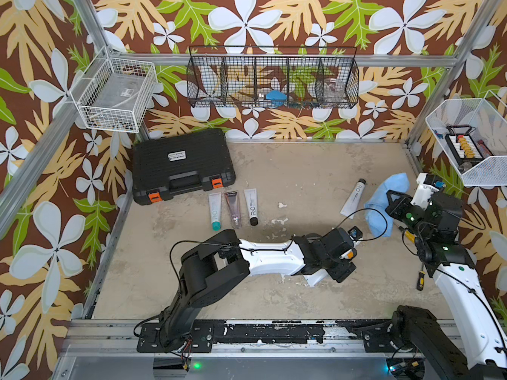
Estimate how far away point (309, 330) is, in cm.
77.5
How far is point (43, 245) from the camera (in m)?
0.68
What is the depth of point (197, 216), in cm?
100.4
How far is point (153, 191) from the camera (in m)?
0.99
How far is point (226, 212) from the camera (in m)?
1.00
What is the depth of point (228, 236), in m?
0.51
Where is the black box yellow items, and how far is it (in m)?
(459, 138), 0.863 m
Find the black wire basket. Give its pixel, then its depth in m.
(224, 78), 0.992 m
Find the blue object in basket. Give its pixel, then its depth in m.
(277, 97), 0.964 m
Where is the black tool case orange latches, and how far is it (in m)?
(166, 167), 1.059 m
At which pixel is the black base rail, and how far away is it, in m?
(377, 336), 0.757 m
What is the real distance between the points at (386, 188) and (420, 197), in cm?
11.5
